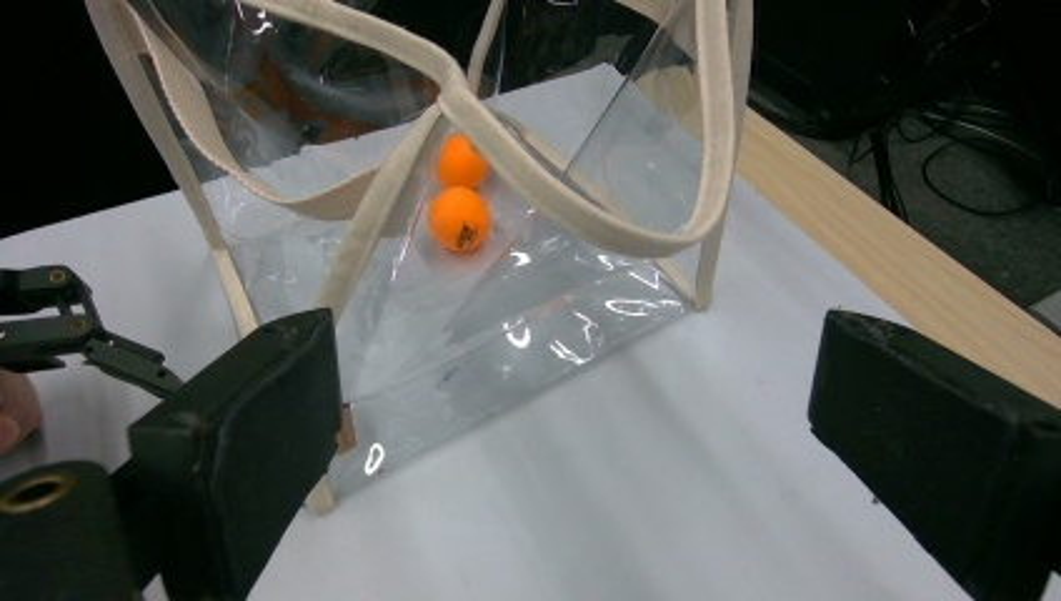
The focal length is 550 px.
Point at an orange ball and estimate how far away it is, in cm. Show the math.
Position in the image: (459, 216)
Edge pixels: (459, 189), (459, 251)
Size in the image = 251 - 189 = 62 px
Real size ≈ 4.0 cm
Depth = focal length · real size / size in the image = 550 · 4.0 / 62 = 35.5 cm
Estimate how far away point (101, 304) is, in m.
0.337
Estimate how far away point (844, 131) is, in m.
1.444
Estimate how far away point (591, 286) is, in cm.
34.9
